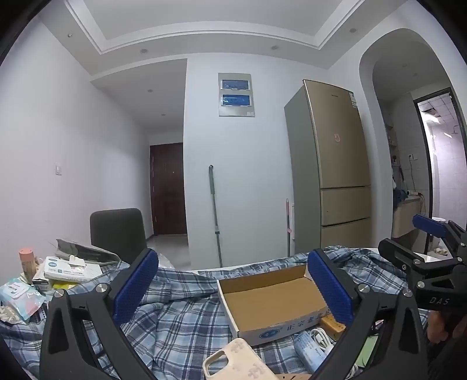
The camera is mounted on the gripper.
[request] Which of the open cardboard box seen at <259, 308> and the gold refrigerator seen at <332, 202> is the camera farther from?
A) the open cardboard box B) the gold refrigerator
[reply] B) the gold refrigerator
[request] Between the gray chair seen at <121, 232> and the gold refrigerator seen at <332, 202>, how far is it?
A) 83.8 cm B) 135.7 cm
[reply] B) 135.7 cm
